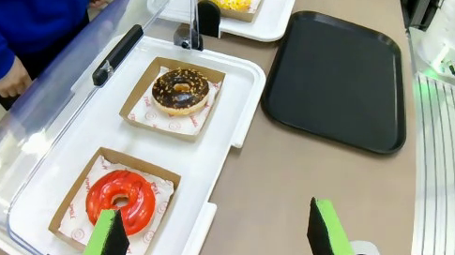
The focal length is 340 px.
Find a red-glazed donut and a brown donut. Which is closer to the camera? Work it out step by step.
Red-glazed donut: pixel (120, 184), depth ≈ 43.3 cm
Brown donut: pixel (181, 90), depth ≈ 55.0 cm
Comparison: 43.3 < 55.0
Closer: red-glazed donut
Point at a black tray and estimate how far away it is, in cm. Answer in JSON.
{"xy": [335, 79], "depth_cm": 60.6}
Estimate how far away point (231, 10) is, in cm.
69.6
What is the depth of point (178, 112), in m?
0.531
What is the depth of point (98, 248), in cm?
10.7
